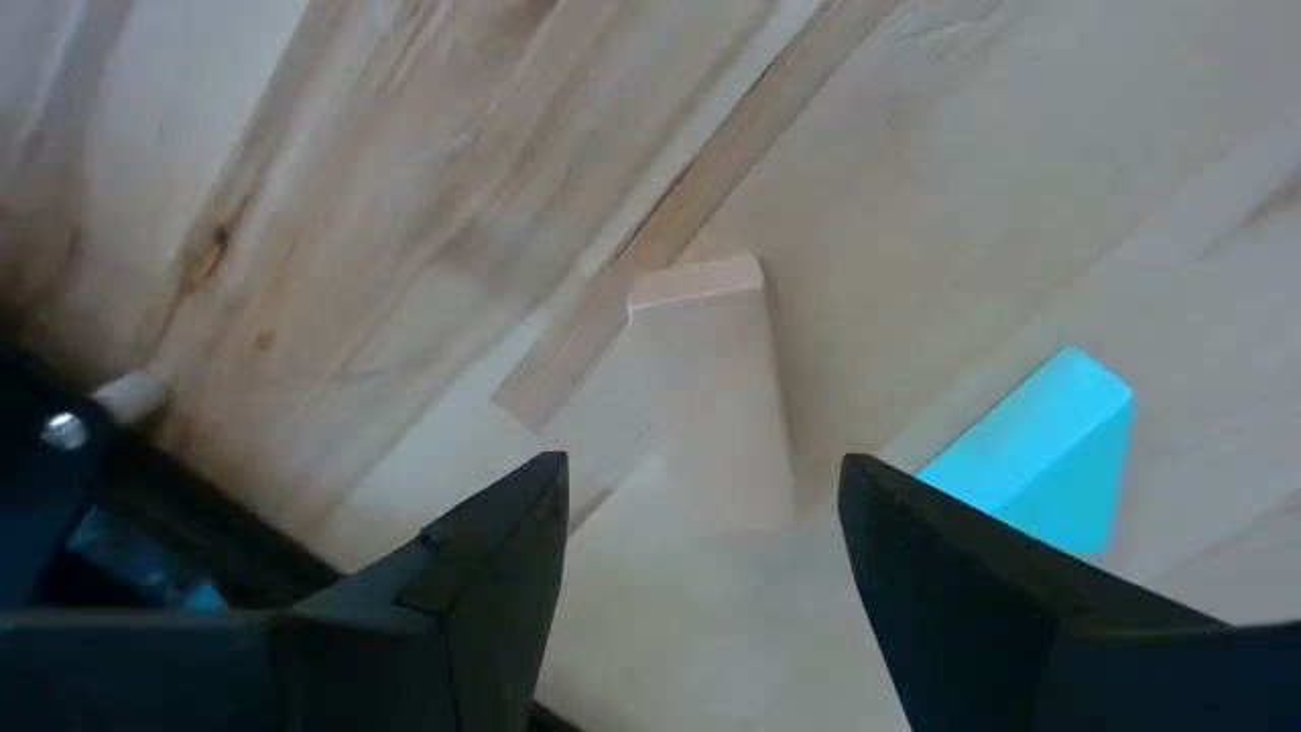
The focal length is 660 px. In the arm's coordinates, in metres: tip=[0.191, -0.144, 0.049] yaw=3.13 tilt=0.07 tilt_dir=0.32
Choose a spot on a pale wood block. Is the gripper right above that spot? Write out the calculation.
Pale wood block: pixel (700, 397)
Spot straight below the gripper: (713, 377)
Gap right in the image ≈ -0.003 m
Gap up in the image ≈ -0.005 m
Image right, in the arm's axes = (cos(yaw), sin(yaw)) = (cos(3.13), sin(3.13)) = (-1.000, 0.012)
Image up, in the arm's axes = (-sin(yaw), cos(yaw)) = (-0.012, -1.000)
Move = gap right * image right + gap up * image up = -0.003 * (-1.000, 0.012) + (-0.005) * (-0.012, -1.000) = (0.003, 0.005) m
Target = tip + move = (0.191, -0.144) + (0.003, 0.005) = (0.194, -0.139) m
Distance to move = sqrt(0.003^2 + 0.005^2) = 0.006 m
Lined up (within 0.02 m)? 0.006 < 0.02, so yes
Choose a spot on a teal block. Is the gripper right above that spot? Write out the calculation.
Teal block: pixel (1037, 448)
Spot straight below the gripper: (713, 377)
Gap right in the image ≈ 0.077 m
Gap up in the image ≈ -0.016 m
Image right, in the arm's axes = (cos(yaw), sin(yaw)) = (cos(3.13), sin(3.13)) = (-1.000, 0.012)
Image up, in the arm's axes = (-sin(yaw), cos(yaw)) = (-0.012, -1.000)
Move = gap right * image right + gap up * image up = 0.077 * (-1.000, 0.012) + (-0.016) * (-0.012, -1.000) = (-0.077, 0.017) m
Target = tip + move = (0.191, -0.144) + (-0.077, 0.017) = (0.114, -0.127) m
Distance to move = sqrt((-0.077)^2 + 0.017^2) = 0.079 m
Lined up (within 0.02 m)? 0.079 >= 0.02, so no
